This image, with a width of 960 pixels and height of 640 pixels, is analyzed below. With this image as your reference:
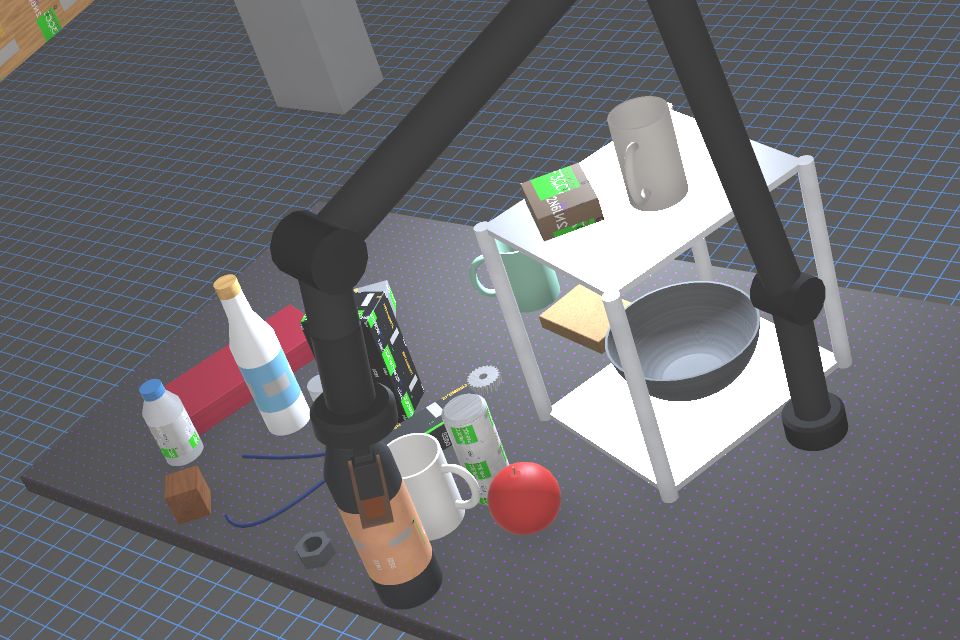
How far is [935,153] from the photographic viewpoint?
11.692 feet

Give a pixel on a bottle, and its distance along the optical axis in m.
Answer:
[262, 362], 2.007 m

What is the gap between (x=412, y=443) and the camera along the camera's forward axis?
184.7 cm

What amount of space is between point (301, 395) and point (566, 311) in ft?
1.189

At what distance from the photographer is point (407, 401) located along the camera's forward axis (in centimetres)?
201.9

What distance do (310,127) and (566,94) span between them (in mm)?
767

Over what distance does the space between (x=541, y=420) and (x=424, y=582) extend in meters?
0.295

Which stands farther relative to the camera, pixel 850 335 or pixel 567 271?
pixel 850 335

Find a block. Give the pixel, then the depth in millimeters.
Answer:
(187, 495), 1967 millimeters

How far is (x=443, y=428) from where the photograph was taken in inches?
76.56

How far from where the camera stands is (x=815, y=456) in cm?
176.8

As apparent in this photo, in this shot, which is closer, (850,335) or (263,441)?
(850,335)

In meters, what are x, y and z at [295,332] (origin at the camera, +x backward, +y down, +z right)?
(-2.196, 0.017, -0.254)

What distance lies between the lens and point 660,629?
64.30 inches

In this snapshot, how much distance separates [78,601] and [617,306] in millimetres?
1912

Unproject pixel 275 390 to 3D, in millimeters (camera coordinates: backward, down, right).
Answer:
(-2034, 90, -261)

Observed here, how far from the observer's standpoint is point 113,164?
4.709m

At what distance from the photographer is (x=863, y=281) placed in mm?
3276

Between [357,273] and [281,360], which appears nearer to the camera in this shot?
[357,273]
